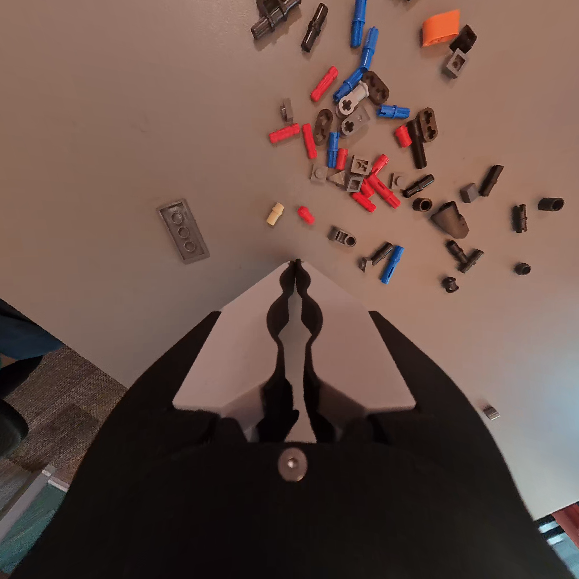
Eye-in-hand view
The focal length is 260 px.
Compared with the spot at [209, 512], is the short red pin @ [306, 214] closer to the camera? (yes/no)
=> no
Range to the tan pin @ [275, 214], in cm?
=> approximately 14 cm
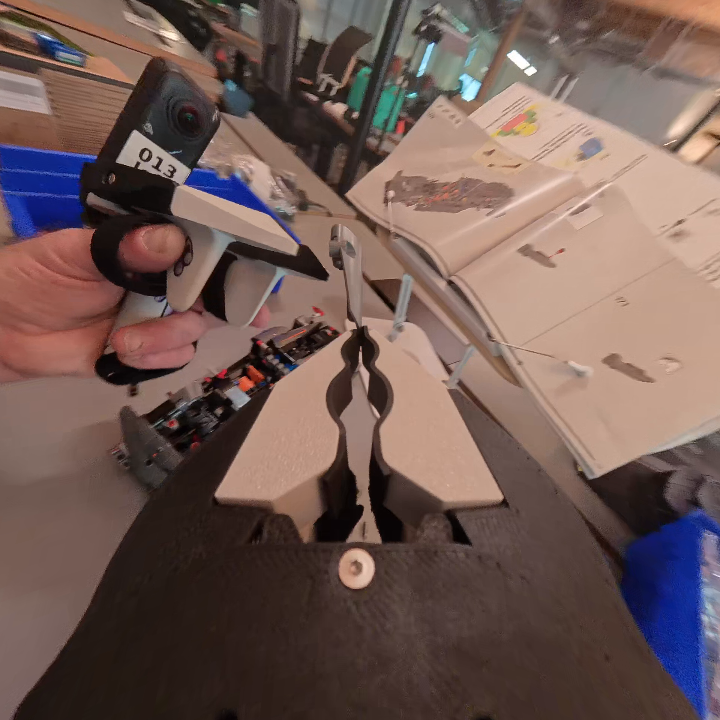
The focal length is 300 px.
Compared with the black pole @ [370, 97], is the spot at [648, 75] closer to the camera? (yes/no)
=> no
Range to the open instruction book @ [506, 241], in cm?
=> approximately 34 cm
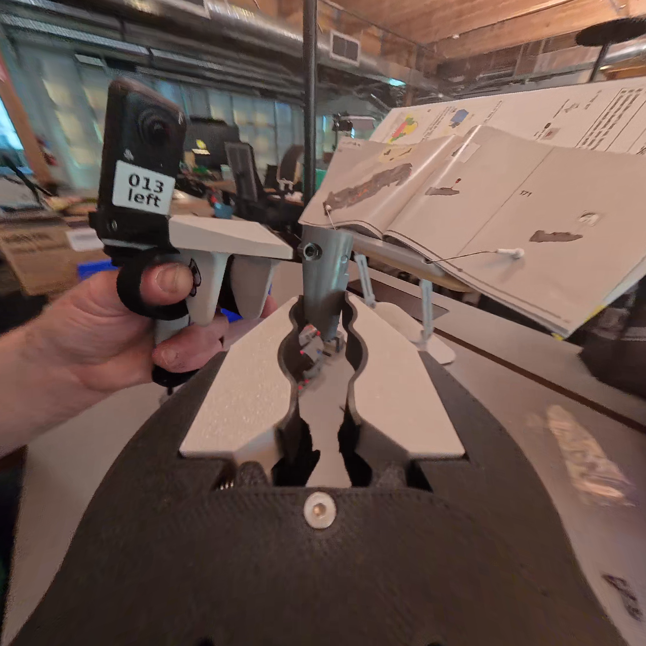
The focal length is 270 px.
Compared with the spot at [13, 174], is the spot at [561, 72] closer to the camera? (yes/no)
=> no
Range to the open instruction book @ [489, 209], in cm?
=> approximately 32 cm
